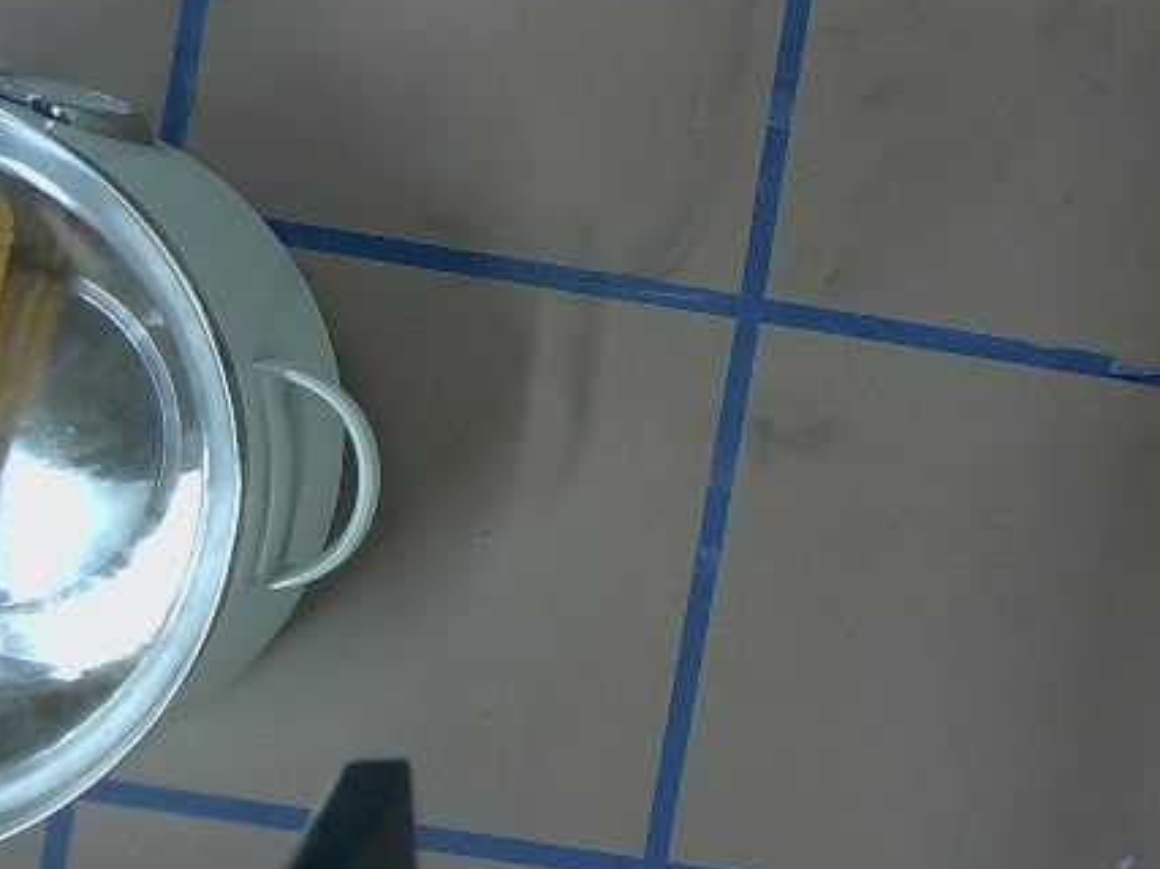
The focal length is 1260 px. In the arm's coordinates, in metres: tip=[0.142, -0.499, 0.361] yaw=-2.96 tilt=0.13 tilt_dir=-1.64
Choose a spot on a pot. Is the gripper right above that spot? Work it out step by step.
Pot: pixel (281, 316)
Going straight down, the gripper lands at: (699, 480)
Error right in the picture ≈ -0.148 m
Error up in the picture ≈ 0.069 m
Picture right, in the arm's axes = (cos(yaw), sin(yaw)) = (cos(-2.96), sin(-2.96)) = (-0.984, -0.181)
Picture up, in the arm's axes = (-sin(yaw), cos(yaw)) = (0.181, -0.984)
Move = error right × picture right + error up × picture up = -0.148 × (-0.984, -0.181) + 0.069 × (0.181, -0.984) = (0.158, -0.041) m
Goal = tip + move = (0.142, -0.499) + (0.158, -0.041) = (0.300, -0.540) m
Distance to move = √(0.158² + (-0.041)²) = 0.163 m
Lined up (within 0.02 m)? 0.163 ≥ 0.02, so no
